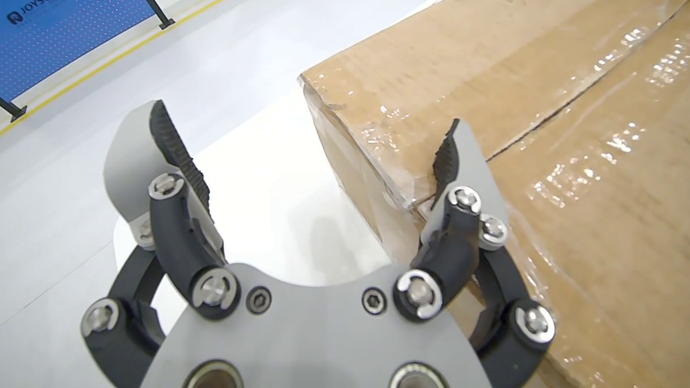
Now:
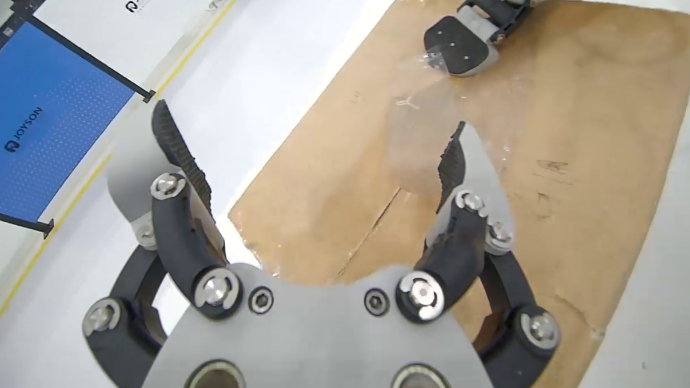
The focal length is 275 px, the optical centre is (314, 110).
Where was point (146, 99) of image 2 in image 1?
[163, 25]
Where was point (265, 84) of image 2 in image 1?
[289, 51]
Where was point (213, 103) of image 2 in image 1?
[230, 51]
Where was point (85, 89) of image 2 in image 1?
out of view
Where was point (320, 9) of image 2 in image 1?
[368, 1]
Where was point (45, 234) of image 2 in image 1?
[13, 117]
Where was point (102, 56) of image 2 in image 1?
out of view
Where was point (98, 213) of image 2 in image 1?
[74, 116]
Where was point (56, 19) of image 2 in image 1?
out of view
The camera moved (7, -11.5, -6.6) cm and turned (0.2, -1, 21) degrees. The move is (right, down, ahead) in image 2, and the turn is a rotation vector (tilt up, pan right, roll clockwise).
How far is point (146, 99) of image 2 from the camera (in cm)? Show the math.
Match in image 1: (163, 25)
Lens distortion: small
Corrected for the turn = (163, 25) rotated by (-0.2, 1, -21) degrees = (149, 85)
Shift in y = 85 - 99 = -14 px
Pixels from centre = 85 - 110 = -25 px
Depth = (focal length · move down - pixels from centre · move ahead) / shift = (275 · (-11.5) - (-25) · (-6.6)) / (-14) = (-3162.5 - 165) / (-14) = -3327.5 / (-14) = 237.7 cm
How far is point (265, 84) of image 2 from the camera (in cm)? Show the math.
Match in image 1: (289, 51)
Lens distortion: small
Corrected for the turn = (289, 51) rotated by (-0.2, 1, -21) degrees = (274, 64)
Shift in y = 64 - 84 = -20 px
Pixels from centre = 64 - 110 = -46 px
Depth = (focal length · move down - pixels from centre · move ahead) / shift = (275 · (-11.5) - (-46) · (-6.6)) / (-20) = (-3162.5 - 303.6) / (-20) = -3466.1 / (-20) = 173.3 cm
